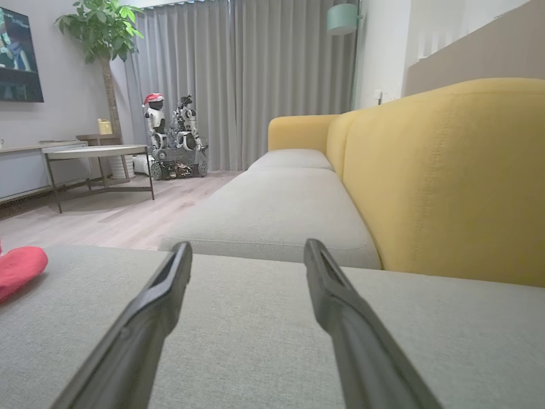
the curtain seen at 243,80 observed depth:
3.668 m
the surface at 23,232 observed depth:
1.593 m
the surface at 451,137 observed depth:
0.520 m
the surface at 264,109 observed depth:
3.738 m
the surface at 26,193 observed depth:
2.008 m
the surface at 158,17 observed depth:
3.599 m
